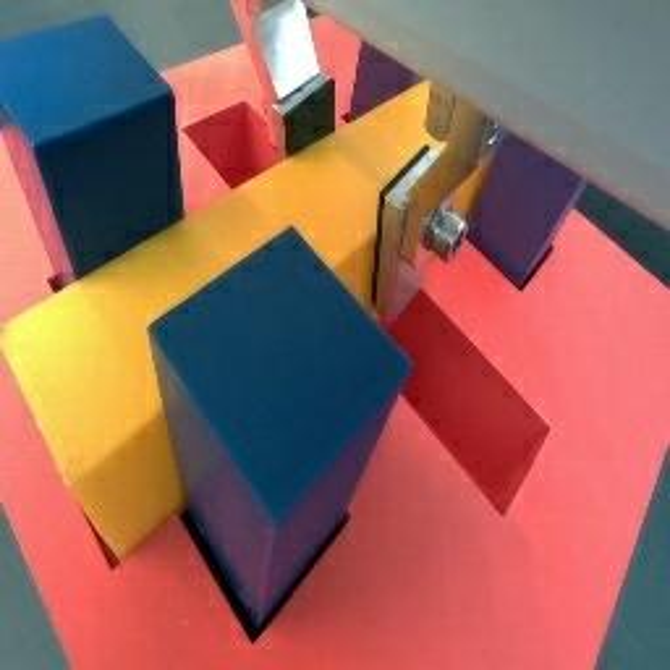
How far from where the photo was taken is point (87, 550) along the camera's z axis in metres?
0.096

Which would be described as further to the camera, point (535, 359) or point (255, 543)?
point (535, 359)

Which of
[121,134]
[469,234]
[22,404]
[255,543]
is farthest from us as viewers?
[469,234]

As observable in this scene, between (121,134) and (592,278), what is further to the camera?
(592,278)

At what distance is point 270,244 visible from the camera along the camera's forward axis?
74mm

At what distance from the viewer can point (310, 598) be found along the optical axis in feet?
0.328

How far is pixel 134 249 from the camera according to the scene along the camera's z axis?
104 millimetres

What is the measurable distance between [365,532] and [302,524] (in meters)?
0.049

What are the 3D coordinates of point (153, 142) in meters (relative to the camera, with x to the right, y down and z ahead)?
(-0.041, -0.034, 0.094)

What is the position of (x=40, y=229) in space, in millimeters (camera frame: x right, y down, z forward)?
(-78, -22, 110)

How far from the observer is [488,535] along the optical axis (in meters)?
0.115

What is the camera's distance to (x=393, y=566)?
10.7cm

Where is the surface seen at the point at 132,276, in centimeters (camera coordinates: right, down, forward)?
(-4.7, -1.1, 9.8)

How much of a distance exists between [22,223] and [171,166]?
0.237 feet

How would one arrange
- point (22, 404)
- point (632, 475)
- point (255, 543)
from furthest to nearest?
1. point (632, 475)
2. point (22, 404)
3. point (255, 543)

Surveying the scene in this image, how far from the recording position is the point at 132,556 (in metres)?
0.097

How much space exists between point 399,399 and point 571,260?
0.106 meters

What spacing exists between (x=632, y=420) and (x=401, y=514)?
0.308ft

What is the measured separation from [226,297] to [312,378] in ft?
0.059

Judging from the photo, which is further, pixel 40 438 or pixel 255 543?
pixel 40 438

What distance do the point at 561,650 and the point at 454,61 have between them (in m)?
0.110

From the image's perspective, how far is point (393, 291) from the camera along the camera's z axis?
0.125m

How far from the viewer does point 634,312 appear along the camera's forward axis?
171 mm
